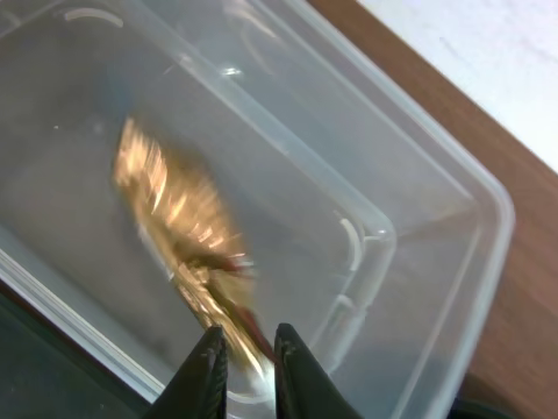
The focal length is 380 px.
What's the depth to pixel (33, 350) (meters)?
0.193 m
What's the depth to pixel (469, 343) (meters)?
0.172 m
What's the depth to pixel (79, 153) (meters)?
0.234 m
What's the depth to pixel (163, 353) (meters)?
0.215 m
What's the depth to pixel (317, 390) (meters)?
0.063 m
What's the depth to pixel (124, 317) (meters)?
0.214 m
